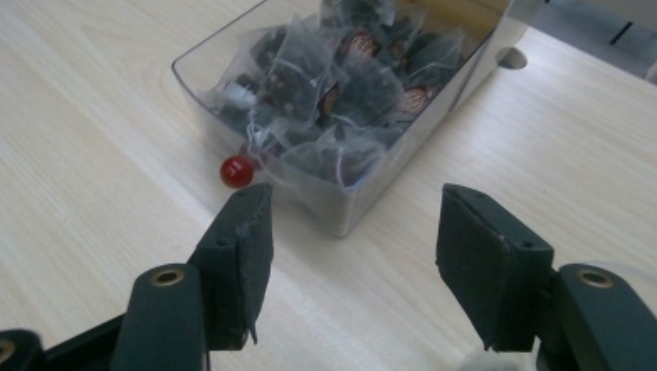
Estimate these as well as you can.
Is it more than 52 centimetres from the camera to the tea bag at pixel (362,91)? no
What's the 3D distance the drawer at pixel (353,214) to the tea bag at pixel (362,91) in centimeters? Looks like 7.9 centimetres.
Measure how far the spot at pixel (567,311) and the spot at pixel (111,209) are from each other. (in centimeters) I get 21.4 centimetres.
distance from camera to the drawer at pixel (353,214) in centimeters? Maybe 18.9 centimetres.
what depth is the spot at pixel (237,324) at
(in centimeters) Depth: 7.4 centimetres.
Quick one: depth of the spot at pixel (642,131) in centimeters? Somewhere near 31.4 centimetres.
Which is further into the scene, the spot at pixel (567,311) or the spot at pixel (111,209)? The spot at pixel (111,209) is the farther one.
